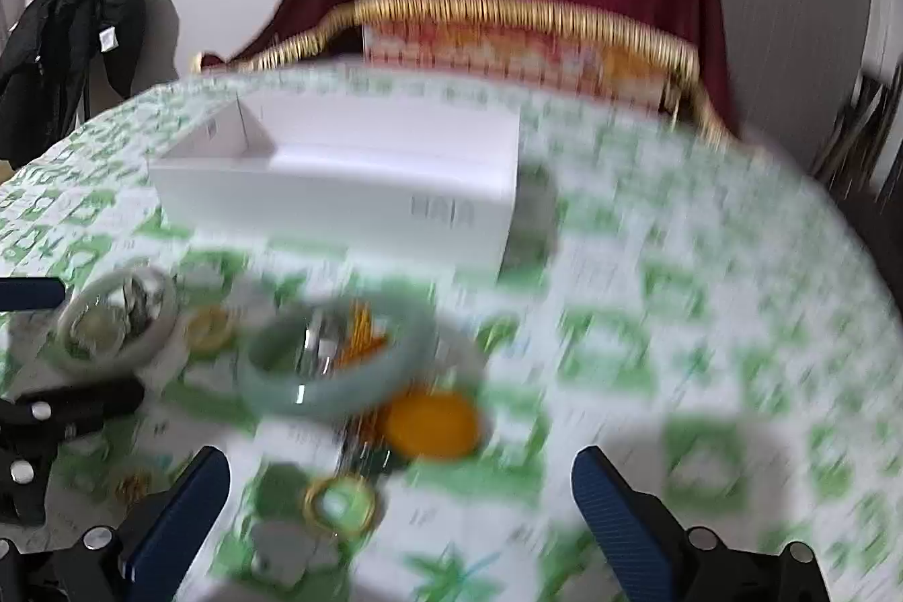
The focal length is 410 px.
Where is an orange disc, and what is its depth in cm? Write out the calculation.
Location: (434, 424)
Edges: (378, 419), (483, 428)
Apparent span = sqrt((483 - 378)^2 + (428 - 419)^2) = 105 px
True span: about 3.3 cm
Depth = focal length * true span / apparent span = 410 * 3.3 / 105 = 12.9 cm
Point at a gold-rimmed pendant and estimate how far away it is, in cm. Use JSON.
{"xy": [339, 505], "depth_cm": 11.8}
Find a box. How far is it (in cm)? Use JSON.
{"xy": [336, 199], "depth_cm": 17.1}
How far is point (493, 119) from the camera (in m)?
0.21
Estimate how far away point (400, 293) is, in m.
0.17
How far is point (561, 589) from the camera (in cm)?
9.8
